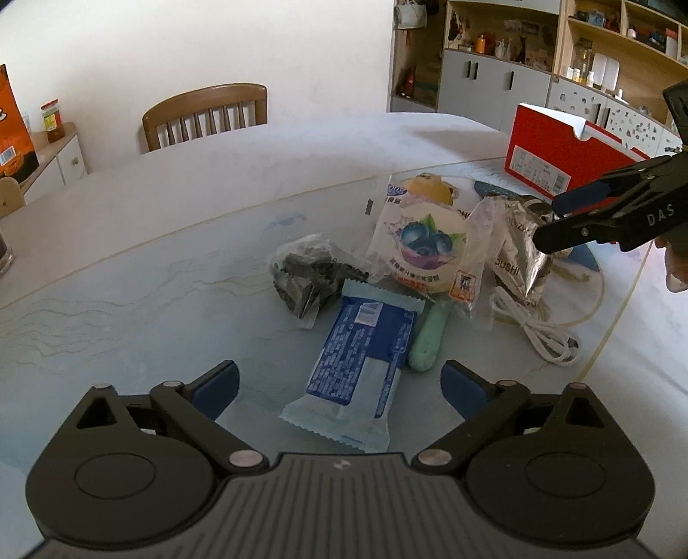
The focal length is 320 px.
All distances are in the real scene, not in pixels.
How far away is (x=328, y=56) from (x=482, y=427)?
4.500ft

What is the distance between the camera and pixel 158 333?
17.9 centimetres

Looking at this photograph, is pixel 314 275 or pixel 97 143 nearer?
pixel 314 275

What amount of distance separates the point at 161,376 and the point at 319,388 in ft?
0.303

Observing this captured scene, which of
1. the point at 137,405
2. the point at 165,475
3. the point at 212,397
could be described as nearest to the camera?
the point at 165,475

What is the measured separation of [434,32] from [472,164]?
2.869m

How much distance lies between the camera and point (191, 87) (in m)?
0.871

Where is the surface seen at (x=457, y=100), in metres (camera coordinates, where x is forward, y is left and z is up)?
(2.233, -0.967, 1.543)

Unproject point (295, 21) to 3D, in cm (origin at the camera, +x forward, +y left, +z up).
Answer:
(88.8, 17.0, 98.5)

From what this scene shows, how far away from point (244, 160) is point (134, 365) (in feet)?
1.039

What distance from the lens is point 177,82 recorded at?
0.832 m

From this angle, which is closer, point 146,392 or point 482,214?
point 146,392

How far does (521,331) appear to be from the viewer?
0.622 ft

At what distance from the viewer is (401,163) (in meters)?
0.396

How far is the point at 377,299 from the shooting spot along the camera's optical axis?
192 millimetres

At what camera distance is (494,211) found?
0.191 metres

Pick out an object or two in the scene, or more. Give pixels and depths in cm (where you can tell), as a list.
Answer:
- white cable (533, 327)
- blue snack packet (361, 357): 15.8 cm
- dark crumpled bag (305, 275): 19.3 cm
- blueberry cake packet (424, 252): 18.3 cm
- mint green stick (428, 340): 17.7 cm

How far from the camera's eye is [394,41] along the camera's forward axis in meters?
2.465
